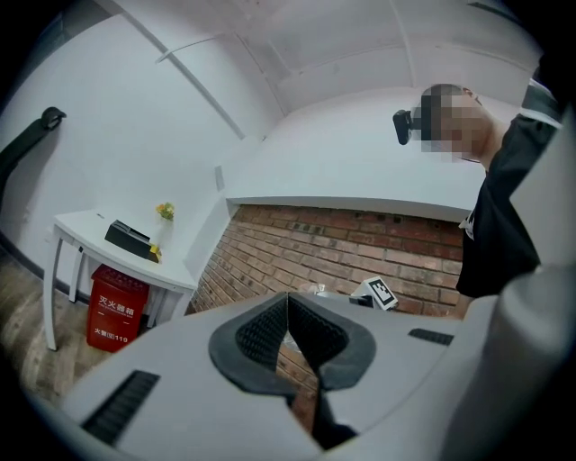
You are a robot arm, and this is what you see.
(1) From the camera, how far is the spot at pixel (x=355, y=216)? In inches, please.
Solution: about 23.6 inches
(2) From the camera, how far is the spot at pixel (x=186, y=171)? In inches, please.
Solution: about 35.3 inches
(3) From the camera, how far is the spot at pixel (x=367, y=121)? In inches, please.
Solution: about 27.9 inches
